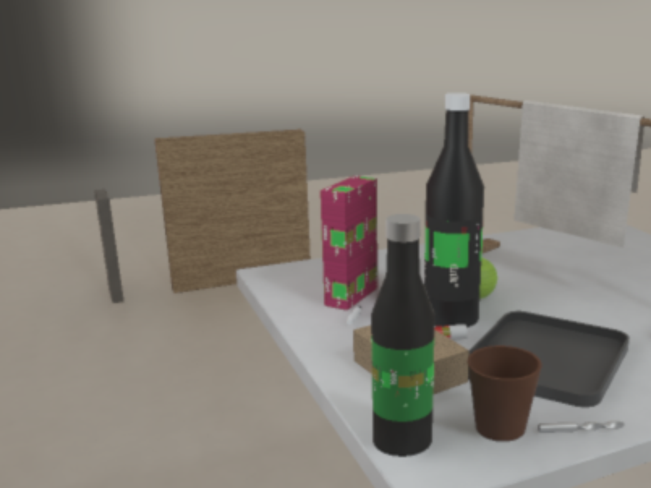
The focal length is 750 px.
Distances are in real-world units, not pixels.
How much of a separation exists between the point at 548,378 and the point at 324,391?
257mm

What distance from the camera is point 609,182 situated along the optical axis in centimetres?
100.5

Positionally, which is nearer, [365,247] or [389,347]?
[389,347]

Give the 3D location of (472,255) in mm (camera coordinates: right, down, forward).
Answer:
(188, 14, 958)

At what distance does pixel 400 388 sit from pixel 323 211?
1.262ft

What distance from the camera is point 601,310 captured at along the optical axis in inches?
40.29

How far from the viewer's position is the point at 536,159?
1.090 m

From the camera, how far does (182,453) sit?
239.1 centimetres

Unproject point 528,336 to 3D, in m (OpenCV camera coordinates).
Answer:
(0.262, 0.120, 0.949)

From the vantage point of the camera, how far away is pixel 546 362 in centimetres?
88.0

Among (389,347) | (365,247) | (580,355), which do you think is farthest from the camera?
(365,247)

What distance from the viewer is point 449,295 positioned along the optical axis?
3.186 ft

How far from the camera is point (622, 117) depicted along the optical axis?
97.3 centimetres

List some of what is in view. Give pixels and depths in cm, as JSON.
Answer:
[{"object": "bottle", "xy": [402, 347], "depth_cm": 68.2}, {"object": "tray", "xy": [564, 354], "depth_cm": 89.7}, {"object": "cup", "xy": [501, 396], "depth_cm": 70.7}]

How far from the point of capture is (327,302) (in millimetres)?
1070

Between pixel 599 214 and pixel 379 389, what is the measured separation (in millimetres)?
496

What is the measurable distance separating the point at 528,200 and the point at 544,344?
274mm

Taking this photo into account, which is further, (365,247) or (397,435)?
(365,247)
